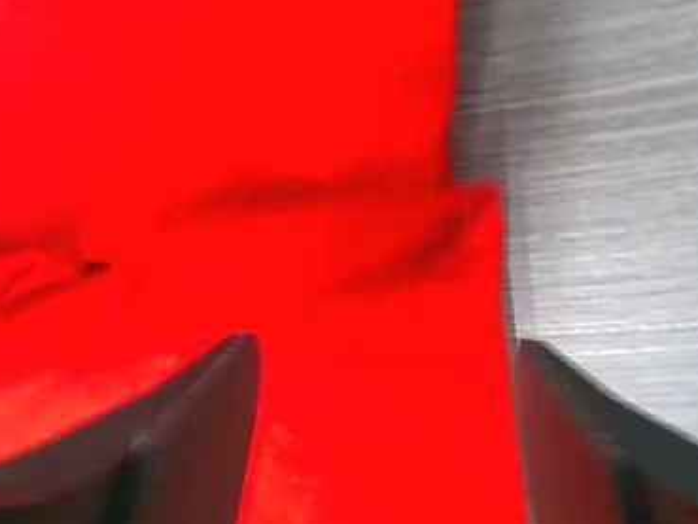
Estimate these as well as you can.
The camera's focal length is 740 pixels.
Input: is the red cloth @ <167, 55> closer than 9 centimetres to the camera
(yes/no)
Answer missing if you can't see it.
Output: No.
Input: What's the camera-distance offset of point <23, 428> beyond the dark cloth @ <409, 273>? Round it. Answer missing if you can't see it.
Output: missing
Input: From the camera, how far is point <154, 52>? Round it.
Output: 20 centimetres.
